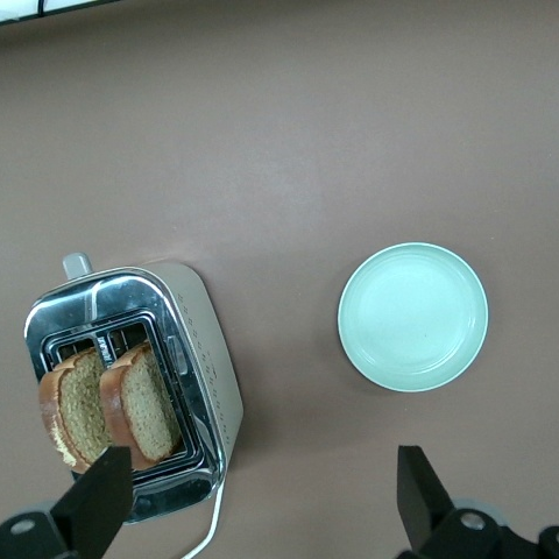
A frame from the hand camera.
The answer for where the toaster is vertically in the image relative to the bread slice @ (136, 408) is up.
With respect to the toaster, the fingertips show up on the right side of the frame.
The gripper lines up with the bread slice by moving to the left.
